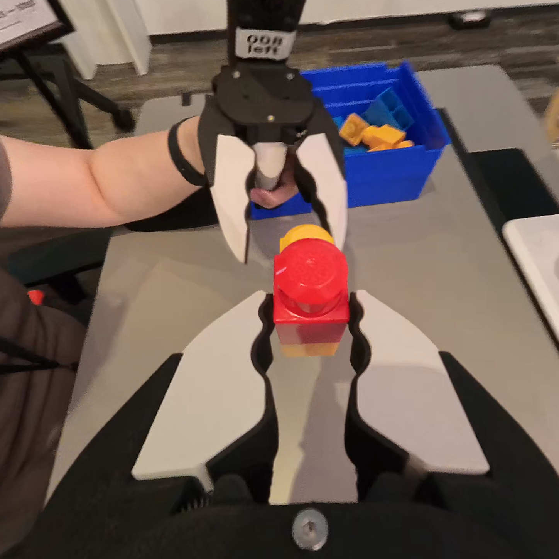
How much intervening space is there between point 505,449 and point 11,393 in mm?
475

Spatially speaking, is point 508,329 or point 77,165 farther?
point 77,165

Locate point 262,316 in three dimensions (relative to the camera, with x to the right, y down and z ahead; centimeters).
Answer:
(-0.5, 1.4, 11.4)

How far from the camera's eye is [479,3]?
2.40 m

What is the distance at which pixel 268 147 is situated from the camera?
265mm

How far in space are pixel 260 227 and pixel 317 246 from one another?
0.39m

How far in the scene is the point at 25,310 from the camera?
44.6 centimetres

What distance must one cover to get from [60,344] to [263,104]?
0.42 meters

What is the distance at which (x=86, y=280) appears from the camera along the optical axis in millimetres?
1458

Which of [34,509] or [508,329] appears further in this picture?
[34,509]

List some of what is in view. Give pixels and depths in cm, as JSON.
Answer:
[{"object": "grey worktop", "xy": [477, 328], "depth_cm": 35.8}, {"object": "blue plastic bin", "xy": [385, 178], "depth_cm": 44.2}]

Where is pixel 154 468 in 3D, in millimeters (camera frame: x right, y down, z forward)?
(-25, 39, 62)

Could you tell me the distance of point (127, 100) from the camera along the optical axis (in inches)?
88.34

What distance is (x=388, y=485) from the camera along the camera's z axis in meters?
0.05

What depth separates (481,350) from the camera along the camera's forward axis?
34.3cm

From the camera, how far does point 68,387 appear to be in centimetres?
43.3

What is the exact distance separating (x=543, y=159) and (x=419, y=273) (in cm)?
33.7
